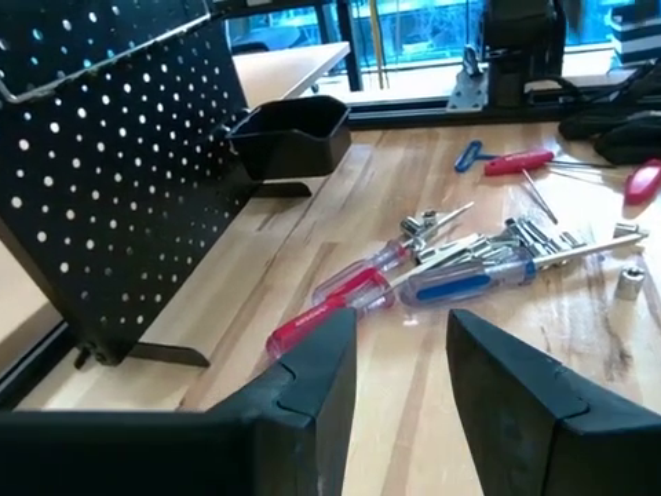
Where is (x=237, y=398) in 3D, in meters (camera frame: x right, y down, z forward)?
(-0.013, 0.022, 0.065)

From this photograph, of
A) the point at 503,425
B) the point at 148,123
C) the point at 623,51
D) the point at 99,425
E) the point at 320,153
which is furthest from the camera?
the point at 623,51

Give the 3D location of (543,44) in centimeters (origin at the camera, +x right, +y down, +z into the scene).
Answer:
(27.0, -25.8, 55.0)

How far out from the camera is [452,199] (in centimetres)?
48.0

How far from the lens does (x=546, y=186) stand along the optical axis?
46.3 cm

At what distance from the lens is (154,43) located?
0.38 metres

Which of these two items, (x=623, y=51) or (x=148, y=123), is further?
(x=623, y=51)

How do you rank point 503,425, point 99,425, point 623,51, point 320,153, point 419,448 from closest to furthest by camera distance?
point 99,425
point 503,425
point 419,448
point 320,153
point 623,51

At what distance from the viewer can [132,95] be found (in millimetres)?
360

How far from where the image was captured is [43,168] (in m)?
0.29

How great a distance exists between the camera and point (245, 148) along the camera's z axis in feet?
1.50

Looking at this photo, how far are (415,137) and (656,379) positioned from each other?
437mm

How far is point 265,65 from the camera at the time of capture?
115.8 centimetres

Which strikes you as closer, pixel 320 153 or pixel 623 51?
pixel 320 153

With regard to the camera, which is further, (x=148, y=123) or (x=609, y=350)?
(x=148, y=123)

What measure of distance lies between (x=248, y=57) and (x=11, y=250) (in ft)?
3.68

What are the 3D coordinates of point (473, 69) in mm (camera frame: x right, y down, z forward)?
(226, -282, 693)

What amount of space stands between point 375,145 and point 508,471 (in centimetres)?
58.8

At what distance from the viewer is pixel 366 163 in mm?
589

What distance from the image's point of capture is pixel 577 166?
1.582 ft

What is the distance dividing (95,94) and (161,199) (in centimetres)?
9.7

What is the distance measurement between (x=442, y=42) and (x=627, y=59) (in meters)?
2.68

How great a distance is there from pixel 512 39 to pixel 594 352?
41.2 centimetres
